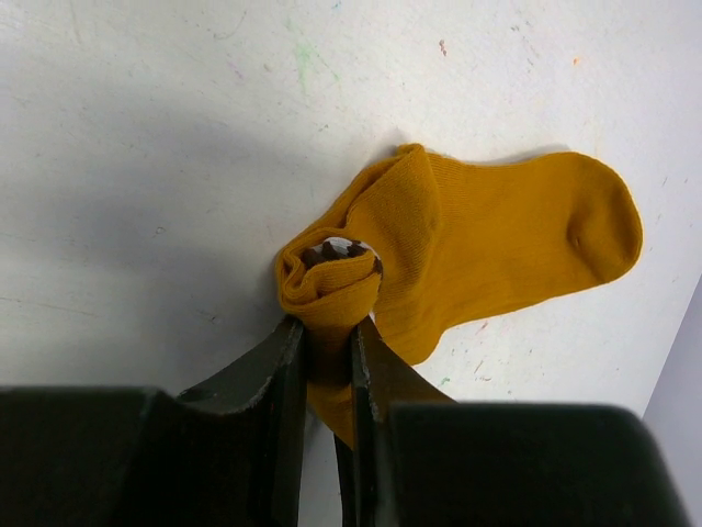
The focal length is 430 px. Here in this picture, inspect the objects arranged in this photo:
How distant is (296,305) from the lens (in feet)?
0.418

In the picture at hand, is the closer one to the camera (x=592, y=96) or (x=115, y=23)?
(x=115, y=23)

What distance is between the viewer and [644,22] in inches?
10.18

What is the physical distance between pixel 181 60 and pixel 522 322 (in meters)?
0.241

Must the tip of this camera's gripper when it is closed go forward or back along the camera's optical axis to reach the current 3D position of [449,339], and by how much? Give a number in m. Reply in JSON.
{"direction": "forward", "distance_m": 0.076}

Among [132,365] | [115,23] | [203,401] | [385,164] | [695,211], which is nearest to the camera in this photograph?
[203,401]

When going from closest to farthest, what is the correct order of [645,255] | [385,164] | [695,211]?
1. [385,164]
2. [645,255]
3. [695,211]

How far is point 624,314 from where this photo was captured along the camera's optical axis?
40.1 centimetres

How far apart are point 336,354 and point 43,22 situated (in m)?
0.109

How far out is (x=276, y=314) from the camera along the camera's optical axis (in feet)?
0.497

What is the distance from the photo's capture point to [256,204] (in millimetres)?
134

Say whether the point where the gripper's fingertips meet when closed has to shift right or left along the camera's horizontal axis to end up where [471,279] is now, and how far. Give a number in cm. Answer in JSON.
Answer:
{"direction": "right", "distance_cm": 6.6}

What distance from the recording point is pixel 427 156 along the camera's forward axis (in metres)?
0.165

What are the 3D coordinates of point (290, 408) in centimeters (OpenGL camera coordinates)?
(-1.1, -2.7, -8.2)

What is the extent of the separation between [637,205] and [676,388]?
40.4cm

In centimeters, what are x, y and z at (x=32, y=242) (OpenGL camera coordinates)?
(-7.5, 0.6, -10.1)

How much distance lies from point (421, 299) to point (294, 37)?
0.112 metres

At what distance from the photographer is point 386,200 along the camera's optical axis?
0.517 ft

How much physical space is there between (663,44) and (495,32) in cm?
18.8

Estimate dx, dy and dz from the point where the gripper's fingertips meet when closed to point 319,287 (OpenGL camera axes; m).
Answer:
(-0.003, 0.012, 0.022)

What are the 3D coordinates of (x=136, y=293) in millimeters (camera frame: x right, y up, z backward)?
(-59, -8, -119)

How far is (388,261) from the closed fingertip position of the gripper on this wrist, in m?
0.034

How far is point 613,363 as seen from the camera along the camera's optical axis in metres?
0.424

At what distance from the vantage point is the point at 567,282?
0.817ft

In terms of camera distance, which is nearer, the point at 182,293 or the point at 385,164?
the point at 182,293

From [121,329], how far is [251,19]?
3.68 inches

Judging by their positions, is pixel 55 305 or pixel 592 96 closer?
pixel 55 305
